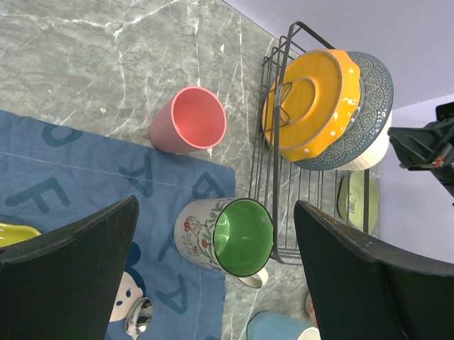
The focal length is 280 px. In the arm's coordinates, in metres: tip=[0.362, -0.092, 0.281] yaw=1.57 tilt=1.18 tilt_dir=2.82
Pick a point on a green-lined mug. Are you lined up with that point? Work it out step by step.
Green-lined mug: at (227, 236)
Spot straight below the gripper: (97, 215)
Error right in the image ≈ 0.193 m
Error up in the image ≈ -0.027 m
Image right, in the arm's axes = (cos(yaw), sin(yaw)) = (cos(1.57), sin(1.57)) = (0.001, 1.000)
Image up, in the arm's axes = (-sin(yaw), cos(yaw)) = (-1.000, 0.001)
Move = error right * image right + error up * image up = 0.193 * (0.001, 1.000) + (-0.027) * (-1.000, 0.001) = (0.027, 0.193) m
Goal = tip + move = (0.362, -0.092) + (0.027, 0.193) = (0.389, 0.101) m
Length of the move = sqrt(0.027^2 + 0.193^2) = 0.195 m
Lined up (within 0.02 m)? 0.195 >= 0.02, so no
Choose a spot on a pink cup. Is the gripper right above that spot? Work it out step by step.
Pink cup: at (190, 120)
Spot straight below the gripper: (97, 215)
Error right in the image ≈ 0.102 m
Error up in the image ≈ 0.138 m
Image right, in the arm's axes = (cos(yaw), sin(yaw)) = (cos(1.57), sin(1.57)) = (0.001, 1.000)
Image up, in the arm's axes = (-sin(yaw), cos(yaw)) = (-1.000, 0.001)
Move = error right * image right + error up * image up = 0.102 * (0.001, 1.000) + 0.138 * (-1.000, 0.001) = (-0.138, 0.102) m
Goal = tip + move = (0.362, -0.092) + (-0.138, 0.102) = (0.224, 0.010) m
Length of the move = sqrt((-0.138)^2 + 0.102^2) = 0.172 m
Lined up (within 0.02 m)? 0.172 >= 0.02, so no
